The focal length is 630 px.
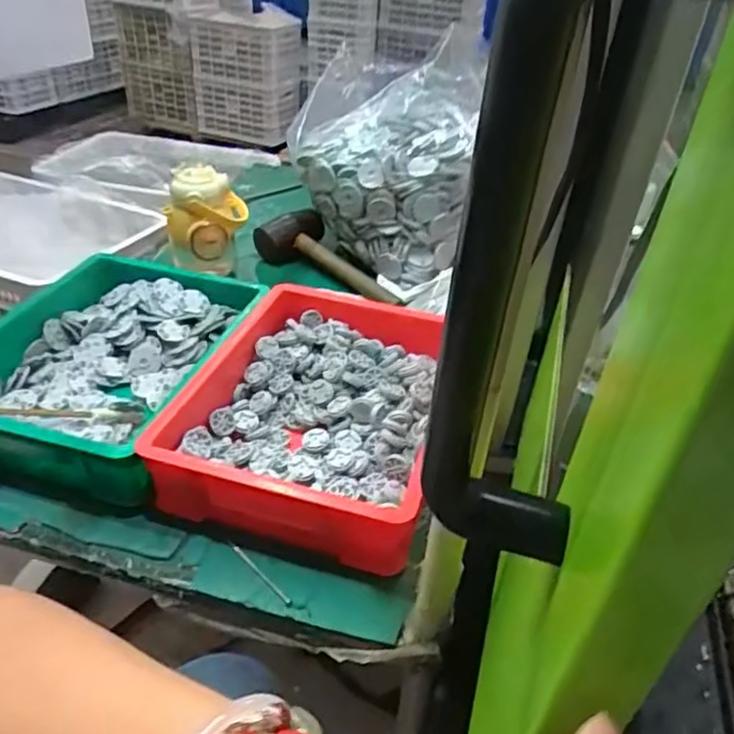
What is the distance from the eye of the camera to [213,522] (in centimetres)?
60.9

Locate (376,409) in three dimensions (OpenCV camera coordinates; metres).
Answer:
(0.010, 0.048, 0.705)

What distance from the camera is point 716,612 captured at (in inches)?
20.70

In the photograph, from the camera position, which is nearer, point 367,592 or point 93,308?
point 367,592

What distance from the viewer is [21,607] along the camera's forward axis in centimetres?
28.5

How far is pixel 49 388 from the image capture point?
74.3 centimetres

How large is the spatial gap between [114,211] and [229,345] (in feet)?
3.086

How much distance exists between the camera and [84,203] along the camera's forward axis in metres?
1.500

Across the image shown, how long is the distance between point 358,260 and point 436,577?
0.683 meters

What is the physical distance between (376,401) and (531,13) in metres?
0.592

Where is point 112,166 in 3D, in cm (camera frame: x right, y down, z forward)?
(-61.5, -48.5, 151.5)

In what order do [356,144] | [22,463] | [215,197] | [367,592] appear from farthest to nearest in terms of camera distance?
[356,144], [215,197], [22,463], [367,592]

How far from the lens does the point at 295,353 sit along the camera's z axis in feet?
2.558

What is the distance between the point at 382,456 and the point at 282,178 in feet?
2.993

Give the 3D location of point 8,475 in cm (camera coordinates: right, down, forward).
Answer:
(-36.8, 11.1, 64.4)

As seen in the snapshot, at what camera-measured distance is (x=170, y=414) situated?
1.989 feet

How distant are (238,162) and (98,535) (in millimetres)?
1579

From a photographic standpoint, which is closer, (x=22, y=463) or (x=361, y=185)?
(x=22, y=463)

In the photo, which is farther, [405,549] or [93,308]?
[93,308]

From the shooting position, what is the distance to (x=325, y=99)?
105.1 cm

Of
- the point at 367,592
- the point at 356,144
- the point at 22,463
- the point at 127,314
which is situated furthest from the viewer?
the point at 356,144

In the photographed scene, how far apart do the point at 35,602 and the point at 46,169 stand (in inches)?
63.04

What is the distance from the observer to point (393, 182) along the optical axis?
97.3 centimetres
